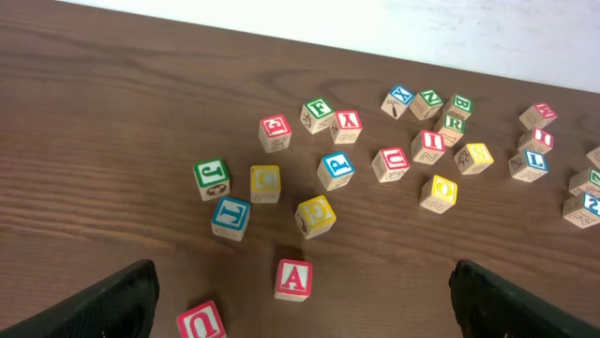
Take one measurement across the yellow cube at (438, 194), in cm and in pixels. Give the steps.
Actual span: about 4.2 cm
Opposite edges: (432, 211), (445, 178)
Span in pixels = sqrt((445 - 432)^2 + (211 - 178)^2) = 35 px
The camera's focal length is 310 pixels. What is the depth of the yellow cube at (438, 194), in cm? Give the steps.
Depth = focal length * actual span / span in pixels = 310 * 4.2 / 35 = 37.2 cm
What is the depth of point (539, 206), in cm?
40.4
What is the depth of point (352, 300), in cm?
30.0
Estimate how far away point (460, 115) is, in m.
0.438
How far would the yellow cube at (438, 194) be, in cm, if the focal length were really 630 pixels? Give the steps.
Depth = focal length * actual span / span in pixels = 630 * 4.2 / 35 = 75.6 cm
